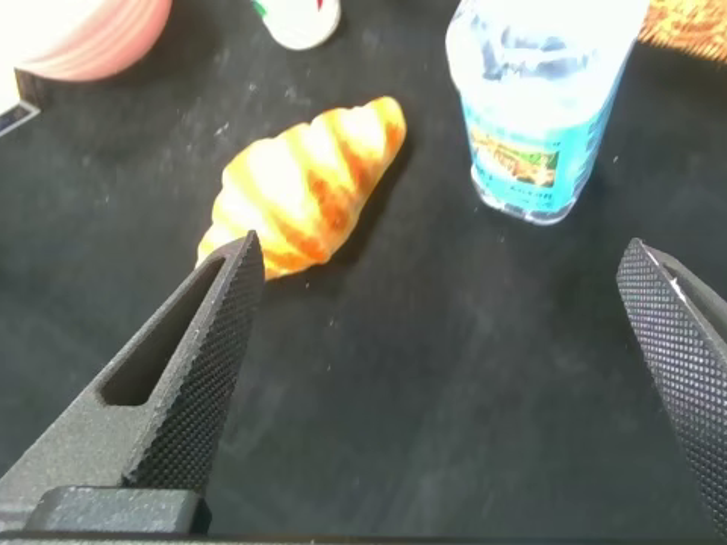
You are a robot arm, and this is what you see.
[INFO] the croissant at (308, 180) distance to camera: 27 cm
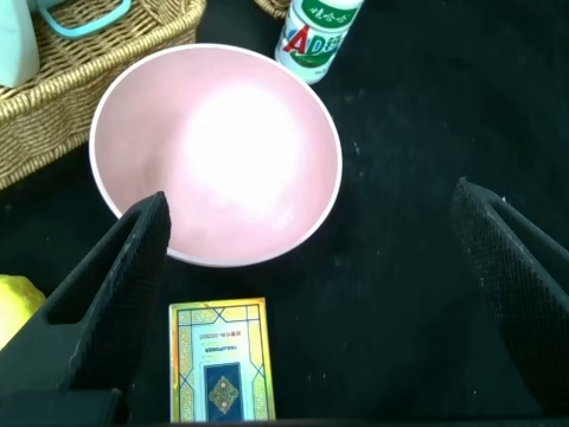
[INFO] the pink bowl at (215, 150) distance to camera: 29 cm
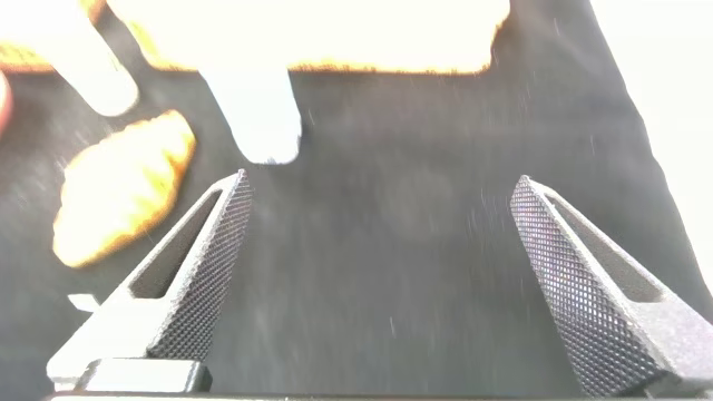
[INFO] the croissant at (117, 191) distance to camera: 30 cm
